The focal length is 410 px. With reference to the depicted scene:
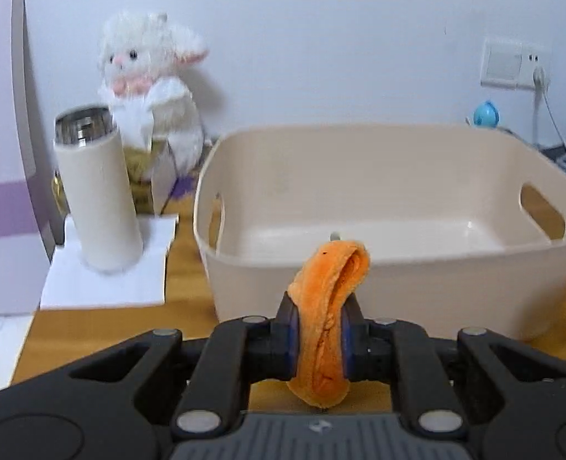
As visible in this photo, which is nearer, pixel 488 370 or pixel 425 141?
pixel 488 370

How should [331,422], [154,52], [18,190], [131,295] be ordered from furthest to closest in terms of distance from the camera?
1. [18,190]
2. [154,52]
3. [131,295]
4. [331,422]

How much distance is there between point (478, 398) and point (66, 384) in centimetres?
8.3

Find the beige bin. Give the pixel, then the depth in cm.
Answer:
[397,230], 43.1 cm

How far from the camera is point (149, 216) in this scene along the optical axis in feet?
1.486

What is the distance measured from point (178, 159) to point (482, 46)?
0.560 m

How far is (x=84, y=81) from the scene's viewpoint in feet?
1.907

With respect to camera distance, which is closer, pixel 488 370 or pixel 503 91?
pixel 488 370

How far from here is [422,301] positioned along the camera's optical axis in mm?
232

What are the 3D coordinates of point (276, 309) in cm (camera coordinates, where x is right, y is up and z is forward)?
(-0.4, -4.5, 23.3)

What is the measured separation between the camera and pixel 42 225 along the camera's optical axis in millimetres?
598

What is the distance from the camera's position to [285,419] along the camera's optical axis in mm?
63

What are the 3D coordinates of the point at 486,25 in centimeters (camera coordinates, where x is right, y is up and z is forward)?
(36.1, 36.7, 61.0)

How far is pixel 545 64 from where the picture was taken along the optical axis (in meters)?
0.661

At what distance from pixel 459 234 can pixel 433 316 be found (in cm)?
21.3

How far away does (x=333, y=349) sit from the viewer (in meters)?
0.132

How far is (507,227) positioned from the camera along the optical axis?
384mm

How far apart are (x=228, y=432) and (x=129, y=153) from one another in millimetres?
450
